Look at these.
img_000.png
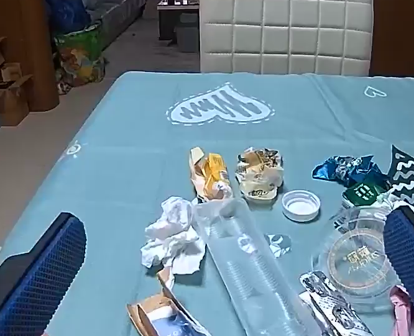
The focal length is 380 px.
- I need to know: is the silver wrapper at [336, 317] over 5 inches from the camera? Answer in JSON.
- {"estimate": true}
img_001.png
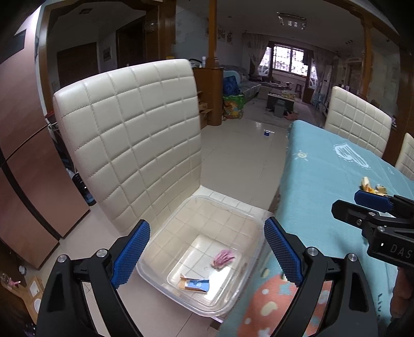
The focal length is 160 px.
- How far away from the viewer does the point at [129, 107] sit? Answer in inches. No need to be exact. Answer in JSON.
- {"estimate_in": 12}
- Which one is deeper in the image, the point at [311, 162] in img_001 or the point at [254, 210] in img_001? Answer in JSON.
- {"estimate": "point at [254, 210] in img_001"}
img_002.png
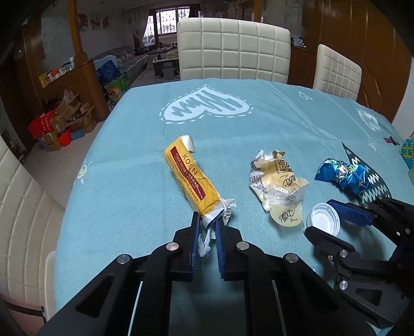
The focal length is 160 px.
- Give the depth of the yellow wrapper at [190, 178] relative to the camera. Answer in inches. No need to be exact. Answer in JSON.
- {"estimate_in": 5}
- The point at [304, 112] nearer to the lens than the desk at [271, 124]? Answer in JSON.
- {"estimate": false}
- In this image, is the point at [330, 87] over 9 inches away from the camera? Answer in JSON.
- {"estimate": true}
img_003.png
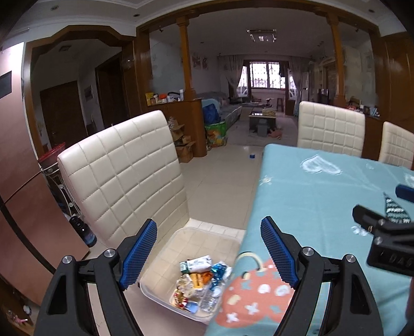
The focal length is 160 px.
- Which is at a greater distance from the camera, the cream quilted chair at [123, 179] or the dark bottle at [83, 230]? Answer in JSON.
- {"estimate": "dark bottle"}
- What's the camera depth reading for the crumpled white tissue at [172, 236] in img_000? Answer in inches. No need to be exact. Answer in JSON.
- {"estimate_in": 13}
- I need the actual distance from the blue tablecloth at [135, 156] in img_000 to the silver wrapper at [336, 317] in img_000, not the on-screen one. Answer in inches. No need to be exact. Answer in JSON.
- {"estimate_in": 13}
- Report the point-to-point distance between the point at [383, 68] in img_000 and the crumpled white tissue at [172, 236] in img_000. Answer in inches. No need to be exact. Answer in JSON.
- {"estimate_in": 81}
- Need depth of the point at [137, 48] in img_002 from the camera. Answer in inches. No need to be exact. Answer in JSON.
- {"estimate_in": 140}
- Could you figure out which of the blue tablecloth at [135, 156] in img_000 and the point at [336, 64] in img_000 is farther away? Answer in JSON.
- {"estimate": "point at [336, 64] in img_000"}
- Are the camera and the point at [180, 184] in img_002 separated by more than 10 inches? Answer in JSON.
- {"estimate": false}
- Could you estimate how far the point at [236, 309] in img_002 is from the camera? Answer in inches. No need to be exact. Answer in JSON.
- {"estimate_in": 4}
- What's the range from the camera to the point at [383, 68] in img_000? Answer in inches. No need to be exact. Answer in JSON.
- {"estimate_in": 79}
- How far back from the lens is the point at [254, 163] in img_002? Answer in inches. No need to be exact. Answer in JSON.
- {"estimate_in": 6}
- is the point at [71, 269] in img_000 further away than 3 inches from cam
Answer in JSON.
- {"estimate": true}
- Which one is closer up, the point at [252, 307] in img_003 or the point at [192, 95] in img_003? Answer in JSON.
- {"estimate": "point at [252, 307] in img_003"}
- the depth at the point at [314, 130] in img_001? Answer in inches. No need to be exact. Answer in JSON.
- {"estimate_in": 18}
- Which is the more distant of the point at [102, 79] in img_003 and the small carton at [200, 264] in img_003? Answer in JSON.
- {"estimate": "point at [102, 79] in img_003"}
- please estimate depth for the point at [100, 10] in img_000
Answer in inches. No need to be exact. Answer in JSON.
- {"estimate_in": 128}
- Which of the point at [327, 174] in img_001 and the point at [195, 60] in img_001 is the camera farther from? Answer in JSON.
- {"estimate": "point at [195, 60] in img_001"}
